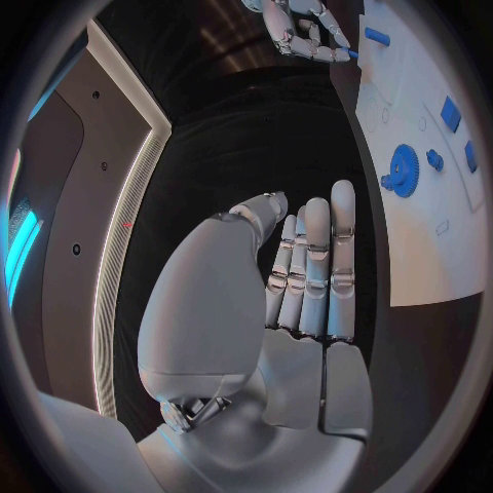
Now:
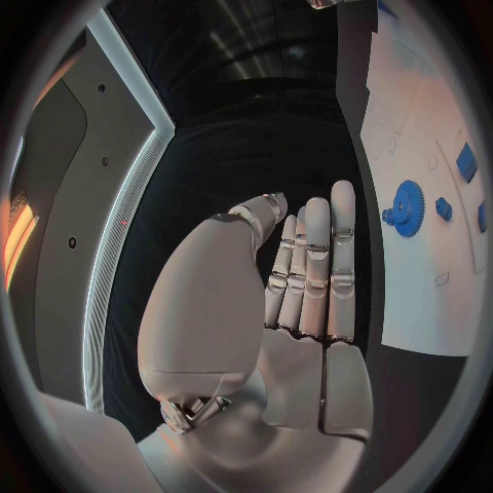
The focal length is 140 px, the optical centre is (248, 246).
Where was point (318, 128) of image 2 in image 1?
[315, 114]
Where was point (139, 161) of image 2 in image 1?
[137, 163]
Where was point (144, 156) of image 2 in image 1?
[142, 157]
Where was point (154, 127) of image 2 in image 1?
[151, 128]
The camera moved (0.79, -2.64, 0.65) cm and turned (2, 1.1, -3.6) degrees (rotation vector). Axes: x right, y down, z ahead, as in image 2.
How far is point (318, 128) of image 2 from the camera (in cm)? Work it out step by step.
Same point in image 1: (315, 114)
Lens distortion: too large to triangulate
Estimated depth: about 73.4 cm
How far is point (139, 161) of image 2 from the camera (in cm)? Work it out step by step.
Same point in image 1: (137, 163)
Lens distortion: too large to triangulate
Estimated depth: about 125.8 cm
